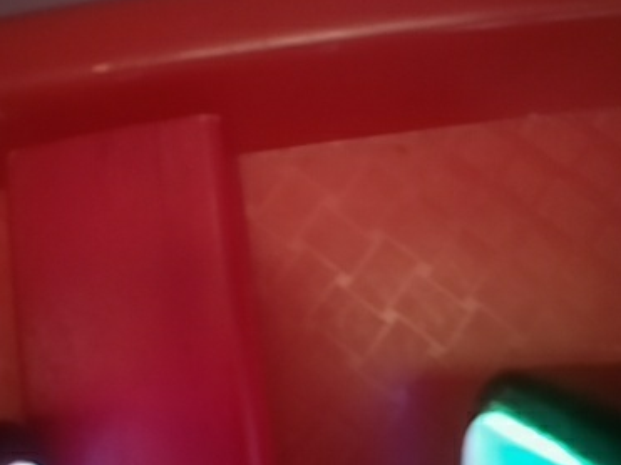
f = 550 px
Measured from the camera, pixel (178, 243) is 73 millimetres away.
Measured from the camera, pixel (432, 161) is 84 millimetres away.
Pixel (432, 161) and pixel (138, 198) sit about 43 millimetres from each other.
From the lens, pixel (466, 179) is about 84 millimetres away.
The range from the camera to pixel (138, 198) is 74 millimetres.
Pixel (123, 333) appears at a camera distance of 71 millimetres.
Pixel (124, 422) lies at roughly 70 millimetres from the camera.
